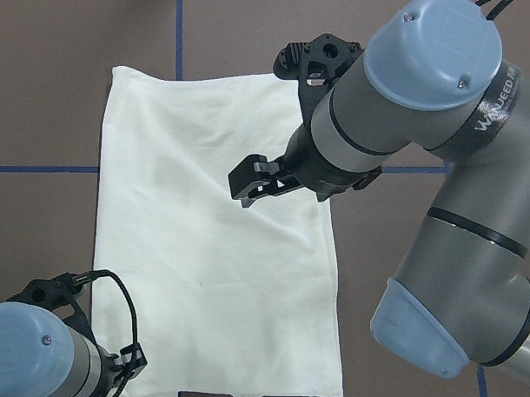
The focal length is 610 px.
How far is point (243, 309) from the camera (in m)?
0.817
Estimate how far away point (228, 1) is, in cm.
101.7
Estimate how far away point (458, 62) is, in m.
0.383
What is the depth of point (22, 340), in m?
0.452
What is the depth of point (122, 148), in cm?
89.4
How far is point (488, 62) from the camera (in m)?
0.388
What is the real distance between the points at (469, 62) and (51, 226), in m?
0.616
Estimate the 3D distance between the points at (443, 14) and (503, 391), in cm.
57.5
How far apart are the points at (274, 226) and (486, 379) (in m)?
0.342
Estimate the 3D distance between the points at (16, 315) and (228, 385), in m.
0.380
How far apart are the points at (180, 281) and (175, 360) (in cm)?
11.1
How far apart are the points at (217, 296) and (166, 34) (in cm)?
44.9
